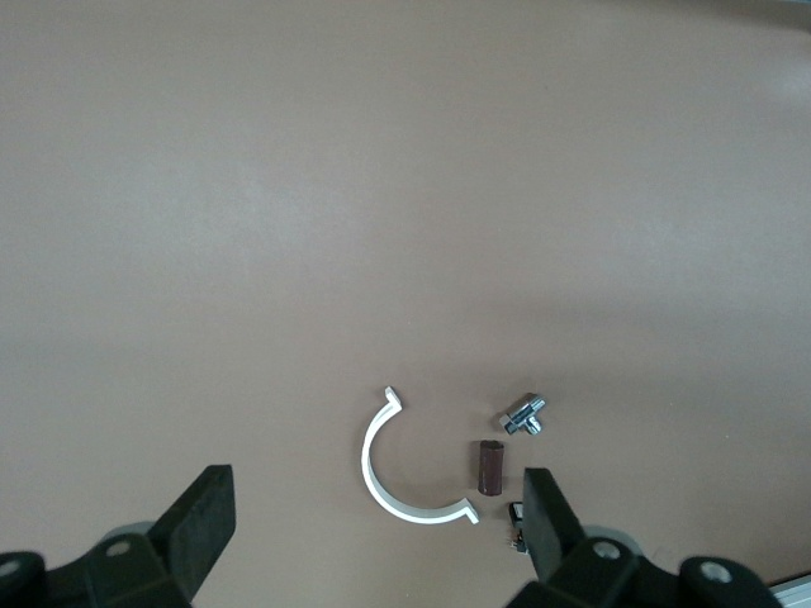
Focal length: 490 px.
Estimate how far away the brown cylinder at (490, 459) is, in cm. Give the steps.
Actual span ≈ 6.8 cm
Edges: (489, 495), (492, 440)
Span in pixels = √((492 − 489)² + (495 − 440)²) = 55 px
Depth = focal length × actual span / span in pixels = 490 × 6.8 / 55 = 60.6 cm
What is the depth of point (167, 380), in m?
0.61
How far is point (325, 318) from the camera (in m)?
0.60
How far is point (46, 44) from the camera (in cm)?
56.2
